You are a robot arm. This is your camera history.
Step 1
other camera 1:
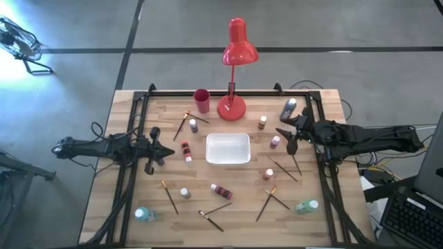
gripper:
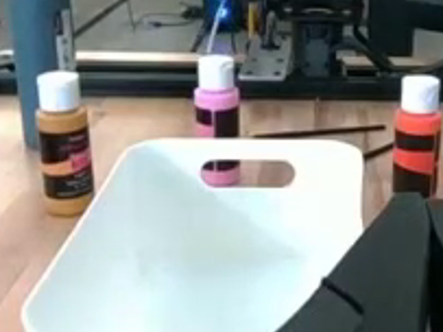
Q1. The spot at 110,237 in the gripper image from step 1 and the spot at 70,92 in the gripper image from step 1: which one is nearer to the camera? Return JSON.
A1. {"estimate": "spot at 110,237 in the gripper image from step 1"}

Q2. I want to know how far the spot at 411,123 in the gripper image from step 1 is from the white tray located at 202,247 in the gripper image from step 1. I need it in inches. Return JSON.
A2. {"estimate_in": 6.6}

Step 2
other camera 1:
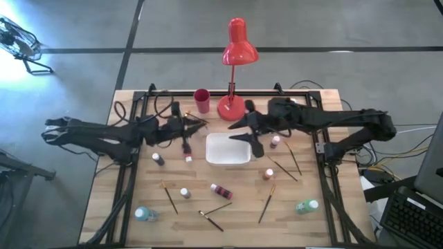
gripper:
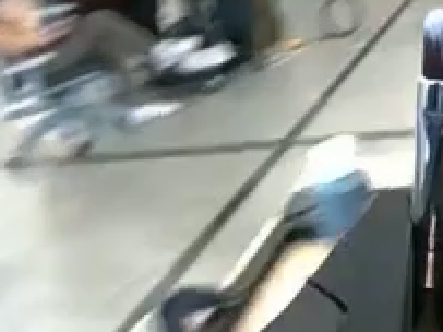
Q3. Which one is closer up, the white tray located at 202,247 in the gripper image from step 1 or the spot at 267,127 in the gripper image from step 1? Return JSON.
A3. {"estimate": "white tray located at 202,247 in the gripper image from step 1"}

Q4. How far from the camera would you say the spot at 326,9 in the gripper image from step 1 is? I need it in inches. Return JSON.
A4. {"estimate_in": 26.5}

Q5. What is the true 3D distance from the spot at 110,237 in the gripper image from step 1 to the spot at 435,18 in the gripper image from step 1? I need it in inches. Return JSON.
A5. {"estimate_in": 19.7}

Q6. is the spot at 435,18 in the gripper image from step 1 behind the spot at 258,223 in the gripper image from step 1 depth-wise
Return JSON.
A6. {"estimate": true}

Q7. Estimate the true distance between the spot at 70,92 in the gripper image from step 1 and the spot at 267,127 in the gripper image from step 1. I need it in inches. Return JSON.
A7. {"estimate_in": 8.0}

